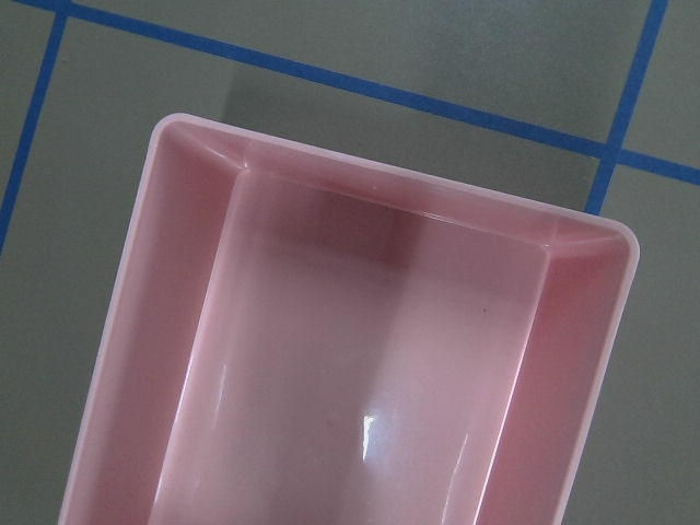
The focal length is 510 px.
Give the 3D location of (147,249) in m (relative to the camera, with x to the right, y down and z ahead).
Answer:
(-0.111, -0.006, 0.275)

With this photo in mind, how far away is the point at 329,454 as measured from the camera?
356 millimetres

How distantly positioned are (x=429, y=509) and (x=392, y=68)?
1.002 feet

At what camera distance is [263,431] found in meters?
0.360

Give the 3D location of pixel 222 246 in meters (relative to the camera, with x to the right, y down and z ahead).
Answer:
(-0.092, -0.010, 0.360)

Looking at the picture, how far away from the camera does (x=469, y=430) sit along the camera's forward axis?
0.345 meters

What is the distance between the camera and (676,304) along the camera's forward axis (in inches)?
13.08

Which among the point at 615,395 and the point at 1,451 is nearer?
the point at 615,395

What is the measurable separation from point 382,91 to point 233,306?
0.602 ft

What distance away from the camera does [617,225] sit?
0.237 m

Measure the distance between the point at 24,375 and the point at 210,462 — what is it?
0.519 ft

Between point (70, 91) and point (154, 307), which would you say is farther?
point (70, 91)

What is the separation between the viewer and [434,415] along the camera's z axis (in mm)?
348

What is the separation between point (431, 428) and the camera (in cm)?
34.8

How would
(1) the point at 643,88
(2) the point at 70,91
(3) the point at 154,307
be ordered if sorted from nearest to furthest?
(3) the point at 154,307
(1) the point at 643,88
(2) the point at 70,91

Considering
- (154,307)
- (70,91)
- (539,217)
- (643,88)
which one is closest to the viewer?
(539,217)

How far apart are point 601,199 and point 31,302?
41.6cm

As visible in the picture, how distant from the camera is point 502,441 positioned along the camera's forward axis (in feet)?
1.119

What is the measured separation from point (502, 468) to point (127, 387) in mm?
242

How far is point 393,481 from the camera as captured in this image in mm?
351

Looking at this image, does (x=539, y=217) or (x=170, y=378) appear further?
(x=170, y=378)

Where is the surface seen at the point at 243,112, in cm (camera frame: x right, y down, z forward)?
(-7.7, -10.6, 36.0)

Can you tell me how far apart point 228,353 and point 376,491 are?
0.142 meters
